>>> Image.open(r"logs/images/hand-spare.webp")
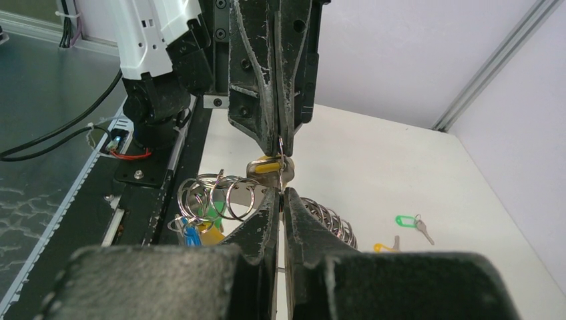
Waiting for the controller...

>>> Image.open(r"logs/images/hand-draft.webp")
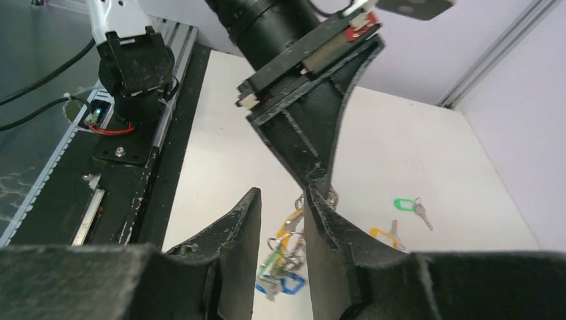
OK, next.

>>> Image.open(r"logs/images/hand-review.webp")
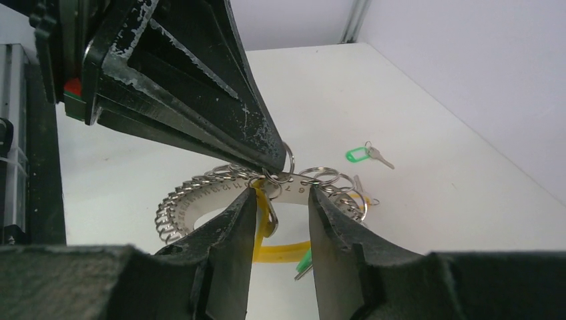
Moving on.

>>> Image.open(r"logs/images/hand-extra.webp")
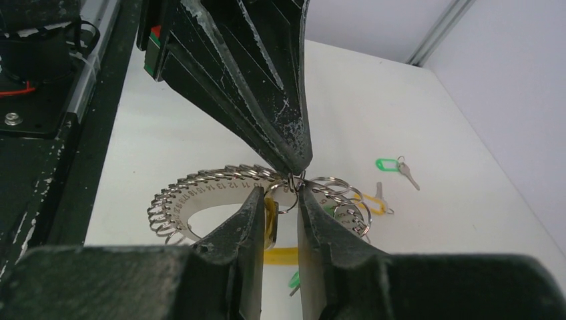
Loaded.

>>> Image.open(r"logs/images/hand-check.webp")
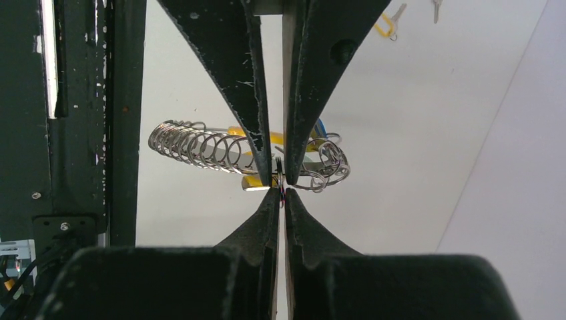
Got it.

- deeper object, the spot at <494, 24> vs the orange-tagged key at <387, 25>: the spot at <494, 24>
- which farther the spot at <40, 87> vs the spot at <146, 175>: the spot at <146, 175>
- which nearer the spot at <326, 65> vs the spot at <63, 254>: the spot at <326, 65>
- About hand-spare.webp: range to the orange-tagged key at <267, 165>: 0.146 meters
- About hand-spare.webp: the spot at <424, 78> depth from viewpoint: 0.786 meters
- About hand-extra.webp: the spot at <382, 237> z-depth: 0.380 meters
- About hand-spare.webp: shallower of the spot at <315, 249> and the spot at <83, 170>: the spot at <315, 249>
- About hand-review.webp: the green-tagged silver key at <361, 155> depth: 0.472 meters
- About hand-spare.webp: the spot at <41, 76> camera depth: 0.549 meters
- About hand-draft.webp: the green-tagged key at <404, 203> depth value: 0.533 meters
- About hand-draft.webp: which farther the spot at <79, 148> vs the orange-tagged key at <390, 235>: the orange-tagged key at <390, 235>
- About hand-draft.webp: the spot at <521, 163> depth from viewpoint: 0.630 meters
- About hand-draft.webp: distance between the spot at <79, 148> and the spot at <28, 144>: 0.061 meters
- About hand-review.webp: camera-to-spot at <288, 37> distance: 0.728 meters
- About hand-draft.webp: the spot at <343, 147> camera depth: 0.576 meters
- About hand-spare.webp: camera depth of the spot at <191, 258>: 0.033 meters
